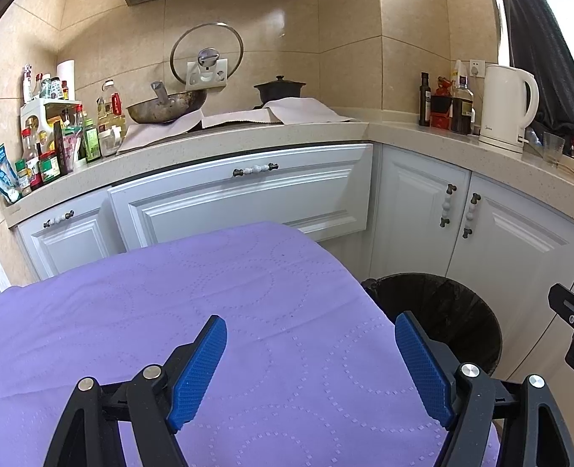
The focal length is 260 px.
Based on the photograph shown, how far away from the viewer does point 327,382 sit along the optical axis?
21.1 cm

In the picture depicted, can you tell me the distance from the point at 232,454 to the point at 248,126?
0.714m

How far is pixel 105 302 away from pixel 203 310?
184mm

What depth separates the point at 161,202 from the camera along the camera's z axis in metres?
0.606

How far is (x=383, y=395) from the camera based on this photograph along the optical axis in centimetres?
18.8

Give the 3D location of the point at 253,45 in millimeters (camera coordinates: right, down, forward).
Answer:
(-182, -902, 998)

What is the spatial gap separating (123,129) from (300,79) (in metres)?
0.890

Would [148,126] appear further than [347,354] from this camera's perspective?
Yes

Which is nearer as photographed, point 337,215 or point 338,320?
point 338,320

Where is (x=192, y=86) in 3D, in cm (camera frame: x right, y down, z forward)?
(-42.6, -64.9, 96.0)

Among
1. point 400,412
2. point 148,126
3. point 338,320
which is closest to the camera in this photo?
point 400,412

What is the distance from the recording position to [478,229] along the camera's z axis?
1.659ft

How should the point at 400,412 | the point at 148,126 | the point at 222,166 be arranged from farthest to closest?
1. the point at 148,126
2. the point at 222,166
3. the point at 400,412

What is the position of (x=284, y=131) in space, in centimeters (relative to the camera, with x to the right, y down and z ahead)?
(-1.1, -28.4, 68.0)

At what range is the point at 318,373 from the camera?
0.221m

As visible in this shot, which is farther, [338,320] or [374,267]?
[374,267]

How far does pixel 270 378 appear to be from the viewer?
0.722ft

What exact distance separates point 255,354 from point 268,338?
2.5 cm

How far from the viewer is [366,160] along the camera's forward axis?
0.784m

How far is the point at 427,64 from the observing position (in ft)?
2.676

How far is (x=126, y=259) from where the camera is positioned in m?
0.423

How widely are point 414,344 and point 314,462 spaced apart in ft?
0.490

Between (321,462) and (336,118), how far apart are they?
0.888 meters
